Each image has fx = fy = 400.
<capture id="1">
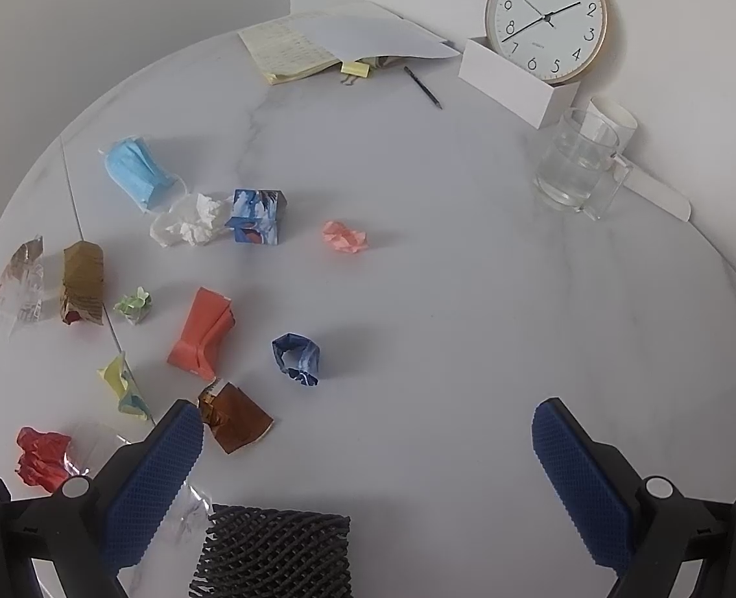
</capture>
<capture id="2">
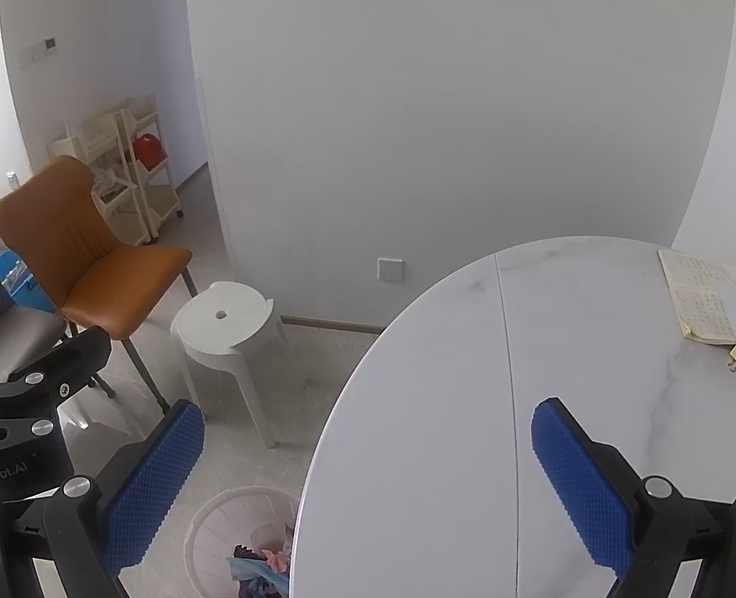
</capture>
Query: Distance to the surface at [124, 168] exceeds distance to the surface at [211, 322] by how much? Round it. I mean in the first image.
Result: That's about 9 cm.
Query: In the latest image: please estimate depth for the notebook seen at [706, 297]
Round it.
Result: 62 cm from the camera.
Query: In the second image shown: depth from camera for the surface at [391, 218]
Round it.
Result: Roughly 127 cm.
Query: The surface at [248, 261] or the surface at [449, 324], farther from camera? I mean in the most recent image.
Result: It's the surface at [248, 261].
